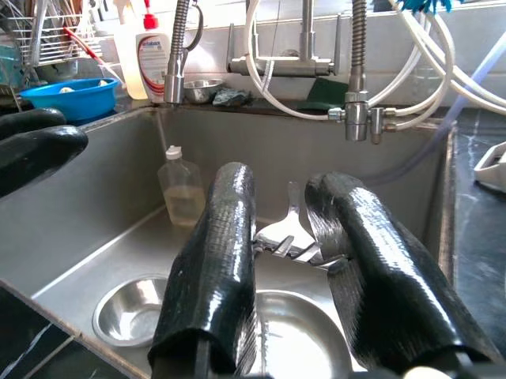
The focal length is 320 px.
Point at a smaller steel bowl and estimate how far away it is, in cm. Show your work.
Location: (133, 316)
Endpoints: (119, 346), (134, 280)
Apparent size = sqrt((134 - 119)**2 + (346 - 280)**2) = 68 px
Actual size ~ 9.7 cm
Depth = focal length * actual size / apparent size = 320 * 9.7 / 68 = 45.6 cm
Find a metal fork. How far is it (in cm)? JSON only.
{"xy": [290, 241], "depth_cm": 8.9}
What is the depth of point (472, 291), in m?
0.154
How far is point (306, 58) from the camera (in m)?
0.478
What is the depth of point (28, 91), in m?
0.593
